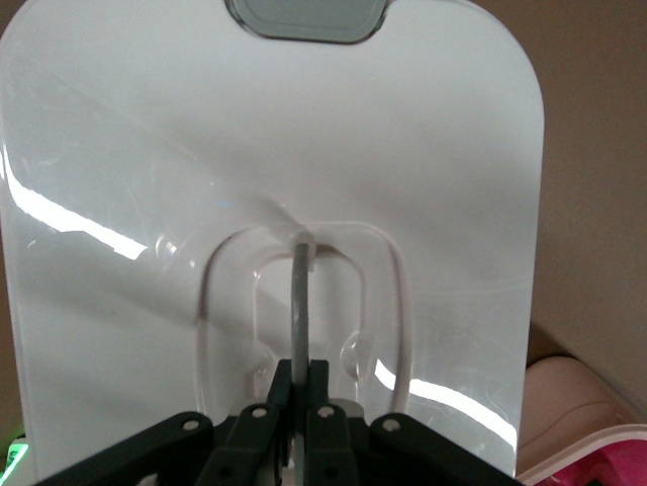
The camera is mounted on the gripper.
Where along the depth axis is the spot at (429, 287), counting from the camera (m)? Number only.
0.214
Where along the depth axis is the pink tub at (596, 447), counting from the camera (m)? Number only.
0.372
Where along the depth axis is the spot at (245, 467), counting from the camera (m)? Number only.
0.088
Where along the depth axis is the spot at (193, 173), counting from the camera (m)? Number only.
0.190
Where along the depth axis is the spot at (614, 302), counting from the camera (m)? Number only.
0.436
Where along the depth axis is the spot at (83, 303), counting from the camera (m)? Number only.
0.190
